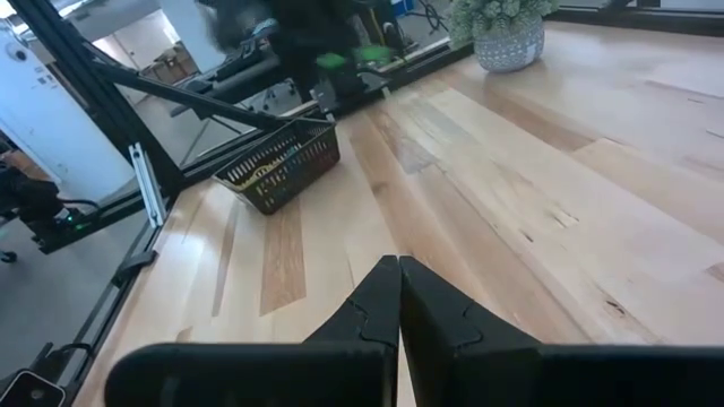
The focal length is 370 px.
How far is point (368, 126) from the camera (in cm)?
56.7
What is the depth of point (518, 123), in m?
0.41
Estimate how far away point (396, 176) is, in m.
0.42
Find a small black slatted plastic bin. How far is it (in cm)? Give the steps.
Position in the image: (275, 170)
Endpoints: (241, 195), (332, 127)
Size in pixels = √((332 - 241)² + (195 - 127)²) = 114 px
True size ≈ 14.4 cm
Distance from the camera = focal length × true size / size in pixels = 370 × 14.4 / 114 = 46.7 cm
